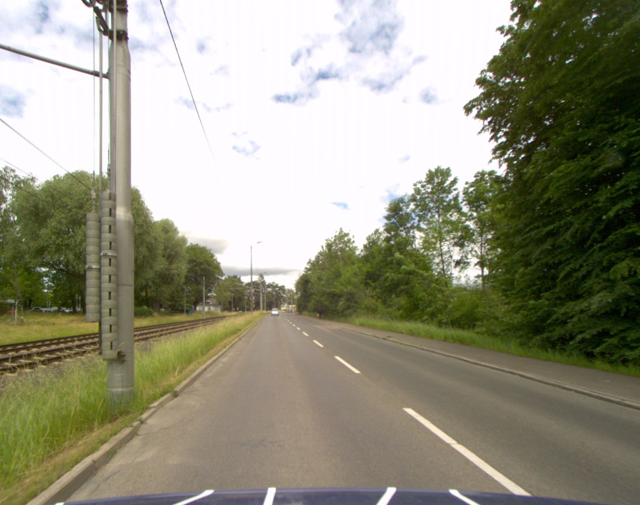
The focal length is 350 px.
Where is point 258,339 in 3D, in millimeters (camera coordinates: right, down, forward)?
(-3383, 4662, 18149)

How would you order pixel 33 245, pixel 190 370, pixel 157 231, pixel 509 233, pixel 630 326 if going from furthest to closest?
pixel 157 231 → pixel 33 245 → pixel 509 233 → pixel 630 326 → pixel 190 370

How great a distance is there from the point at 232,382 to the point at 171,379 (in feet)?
5.25

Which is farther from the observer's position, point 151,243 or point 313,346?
point 151,243

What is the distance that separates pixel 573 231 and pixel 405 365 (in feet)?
22.4

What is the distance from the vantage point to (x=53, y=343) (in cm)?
1621

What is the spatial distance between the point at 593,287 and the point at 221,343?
12785 millimetres

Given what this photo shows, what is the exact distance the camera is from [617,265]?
34.9ft

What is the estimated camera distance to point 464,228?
26.9 m

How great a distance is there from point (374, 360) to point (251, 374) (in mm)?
4191

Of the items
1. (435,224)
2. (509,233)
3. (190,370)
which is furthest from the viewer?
(435,224)

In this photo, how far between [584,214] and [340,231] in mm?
38379

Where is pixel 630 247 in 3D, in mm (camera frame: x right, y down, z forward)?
(7724, -3, 10313)

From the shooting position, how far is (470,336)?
18.0 meters

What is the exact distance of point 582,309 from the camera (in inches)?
411

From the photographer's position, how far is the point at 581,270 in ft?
39.2

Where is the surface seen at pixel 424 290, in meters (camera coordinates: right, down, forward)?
(6.48, 2.61, 23.85)

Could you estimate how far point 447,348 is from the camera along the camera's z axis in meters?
14.3

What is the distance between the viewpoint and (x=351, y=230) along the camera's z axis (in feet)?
163

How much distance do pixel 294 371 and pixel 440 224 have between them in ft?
64.8

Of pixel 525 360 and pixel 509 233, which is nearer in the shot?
pixel 525 360

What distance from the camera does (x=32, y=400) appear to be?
5.06 metres

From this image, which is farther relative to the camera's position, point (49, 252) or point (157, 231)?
point (157, 231)
